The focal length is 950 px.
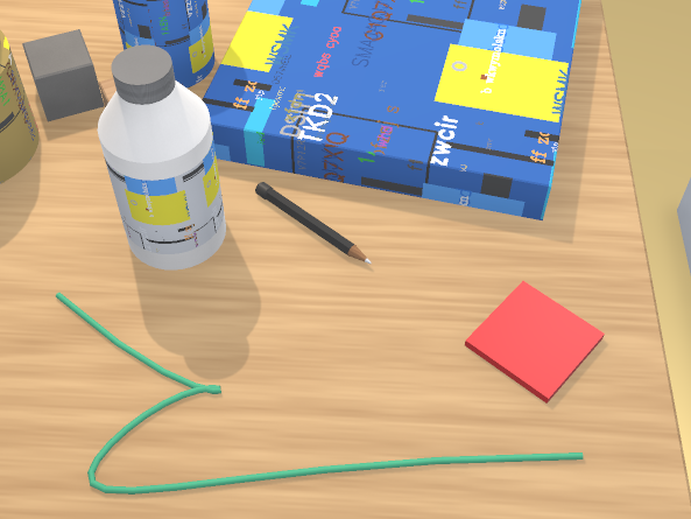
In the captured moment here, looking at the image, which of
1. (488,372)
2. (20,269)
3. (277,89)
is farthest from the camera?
(277,89)

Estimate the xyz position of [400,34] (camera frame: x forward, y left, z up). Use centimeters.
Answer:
(63.9, -3.7, 15.1)

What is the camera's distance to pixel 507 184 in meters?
0.564

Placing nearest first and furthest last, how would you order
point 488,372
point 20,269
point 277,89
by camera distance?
point 488,372, point 20,269, point 277,89

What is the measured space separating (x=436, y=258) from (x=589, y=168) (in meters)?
0.125

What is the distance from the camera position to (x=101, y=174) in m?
0.603

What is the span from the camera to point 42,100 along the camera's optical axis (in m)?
0.617

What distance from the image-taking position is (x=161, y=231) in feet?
1.735

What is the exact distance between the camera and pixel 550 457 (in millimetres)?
481

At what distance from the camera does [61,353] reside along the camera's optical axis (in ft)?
1.711

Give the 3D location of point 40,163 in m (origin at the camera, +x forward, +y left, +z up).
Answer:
(0.609, 0.196, 0.061)

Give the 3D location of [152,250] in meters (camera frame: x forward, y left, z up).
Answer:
(0.544, 0.111, 0.005)

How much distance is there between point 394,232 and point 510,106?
0.363 feet

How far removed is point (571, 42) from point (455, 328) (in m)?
0.227

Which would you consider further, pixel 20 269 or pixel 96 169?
pixel 96 169

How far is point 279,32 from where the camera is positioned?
0.640 m

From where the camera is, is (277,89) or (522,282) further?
(277,89)

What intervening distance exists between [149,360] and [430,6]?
31.7cm

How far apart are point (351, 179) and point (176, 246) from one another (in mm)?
121

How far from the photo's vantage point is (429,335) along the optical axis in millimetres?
530

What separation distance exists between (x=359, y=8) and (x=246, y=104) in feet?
0.393

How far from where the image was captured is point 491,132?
58.2 centimetres
